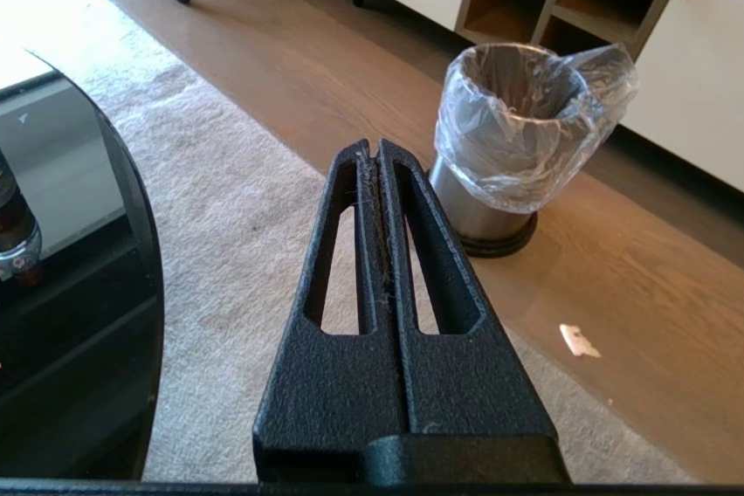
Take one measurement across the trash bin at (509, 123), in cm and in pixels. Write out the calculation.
Actual size ~ 23.2 cm
Edge pixels: (446, 75), (575, 172)
Size in the image = sqrt((575 - 446)**2 + (172 - 75)**2) = 161 px
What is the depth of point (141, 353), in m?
0.37
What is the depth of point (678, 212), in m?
1.09
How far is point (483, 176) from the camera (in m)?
0.85
